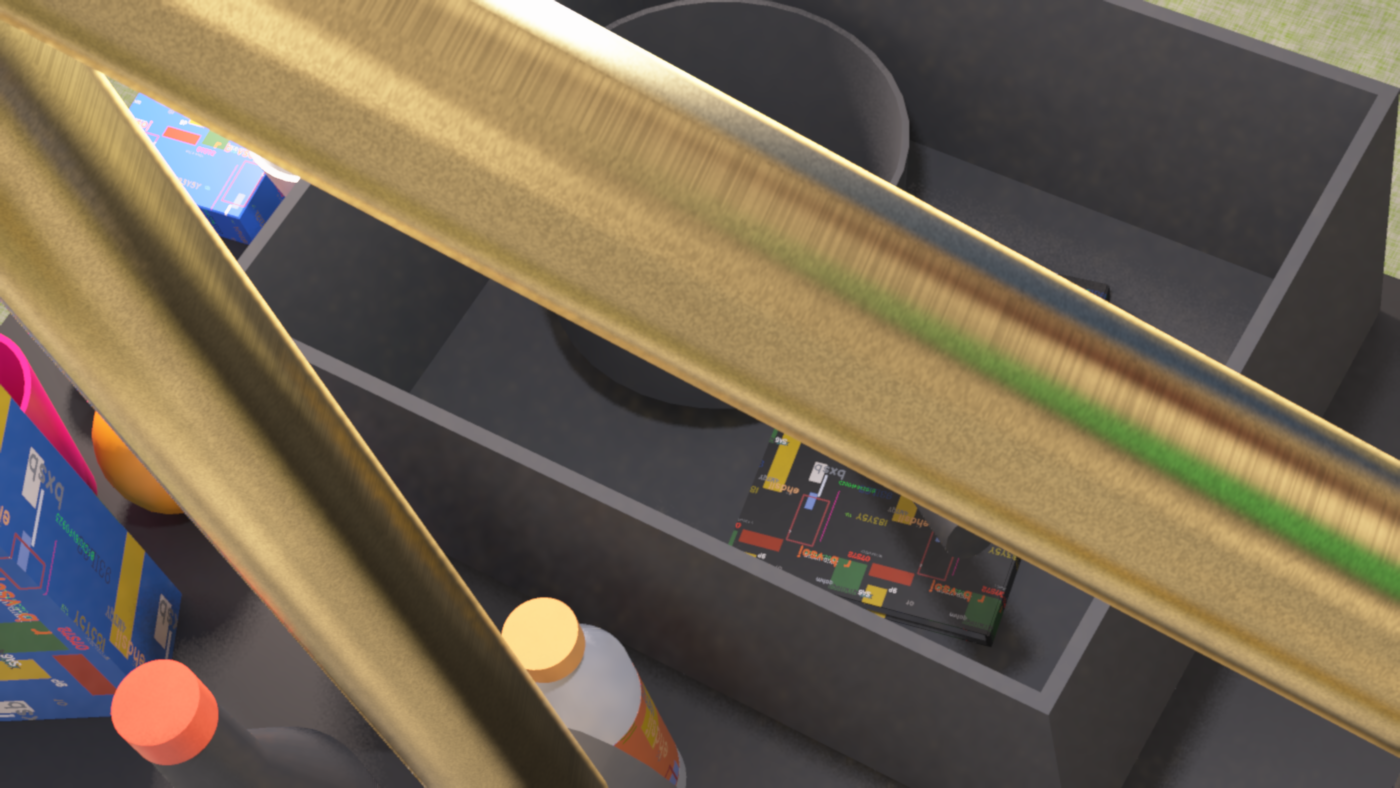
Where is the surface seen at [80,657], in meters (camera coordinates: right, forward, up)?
(-0.273, 1.087, -0.116)

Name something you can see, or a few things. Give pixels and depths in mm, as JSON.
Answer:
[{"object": "bottle", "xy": [592, 683], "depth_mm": 963}]

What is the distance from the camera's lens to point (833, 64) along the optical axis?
114.7 cm

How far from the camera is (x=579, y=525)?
3.281 feet

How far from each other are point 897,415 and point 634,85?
0.236ft

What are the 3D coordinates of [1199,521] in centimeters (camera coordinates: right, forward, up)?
(8.6, 42.6, -2.2)

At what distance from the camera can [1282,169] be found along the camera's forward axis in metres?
1.063

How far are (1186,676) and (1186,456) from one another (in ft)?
2.146

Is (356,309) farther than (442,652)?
Yes

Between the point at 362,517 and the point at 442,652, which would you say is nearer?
the point at 362,517

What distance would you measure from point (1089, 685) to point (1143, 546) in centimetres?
50.0

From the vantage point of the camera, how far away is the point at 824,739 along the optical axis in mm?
1067

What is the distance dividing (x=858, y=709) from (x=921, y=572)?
0.342 feet

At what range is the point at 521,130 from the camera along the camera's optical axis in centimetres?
41.1

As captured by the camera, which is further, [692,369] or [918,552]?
[918,552]

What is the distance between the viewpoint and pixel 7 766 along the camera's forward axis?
1145 millimetres

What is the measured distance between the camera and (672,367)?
1.425 ft

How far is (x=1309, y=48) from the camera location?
2.351 metres
